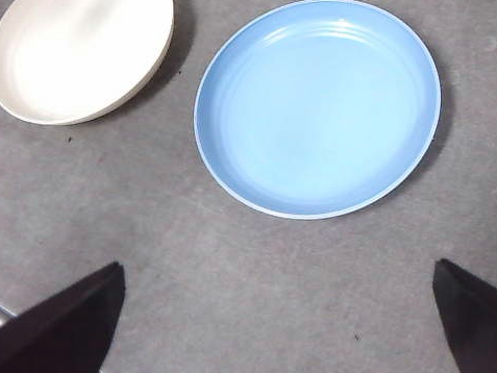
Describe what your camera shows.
A light blue round plate and a partly visible cream-coloured round dish sit on a grey surface, with dark gripper fingers at the lower corners.

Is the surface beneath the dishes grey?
Yes, it's grey.

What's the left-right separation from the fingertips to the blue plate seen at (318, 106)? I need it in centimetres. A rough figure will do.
right by 3

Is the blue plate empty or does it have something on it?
It's empty.

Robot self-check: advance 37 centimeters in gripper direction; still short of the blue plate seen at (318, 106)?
no

